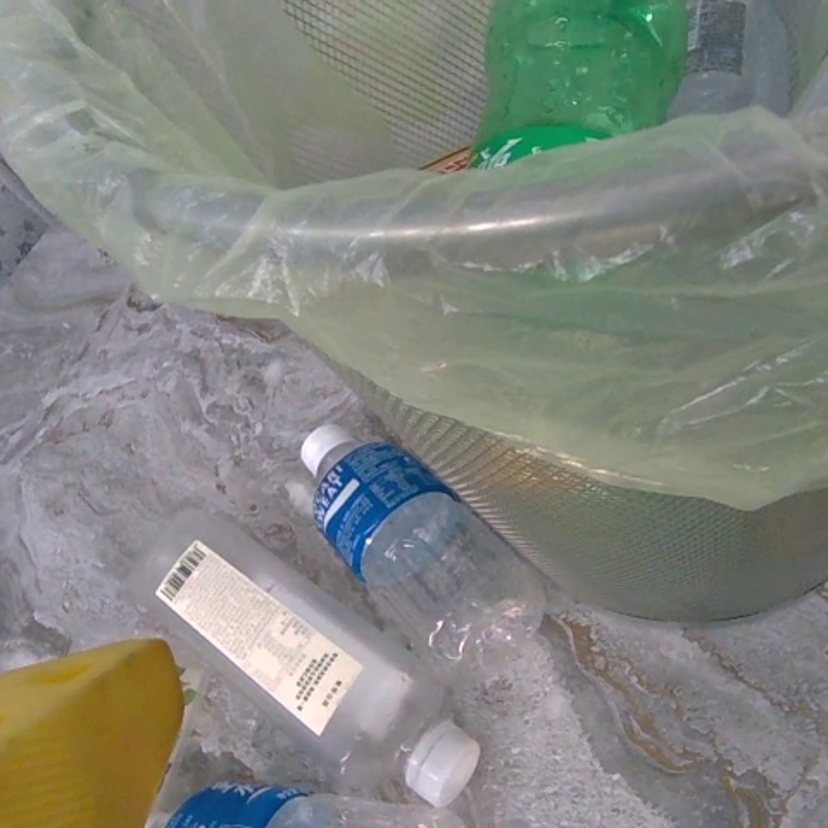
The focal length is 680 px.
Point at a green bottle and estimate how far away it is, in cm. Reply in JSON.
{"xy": [573, 71], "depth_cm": 19.0}
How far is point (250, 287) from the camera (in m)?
0.09
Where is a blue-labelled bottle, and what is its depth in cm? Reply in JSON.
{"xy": [402, 537], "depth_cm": 31.3}
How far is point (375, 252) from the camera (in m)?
0.08
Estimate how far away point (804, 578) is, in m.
0.28
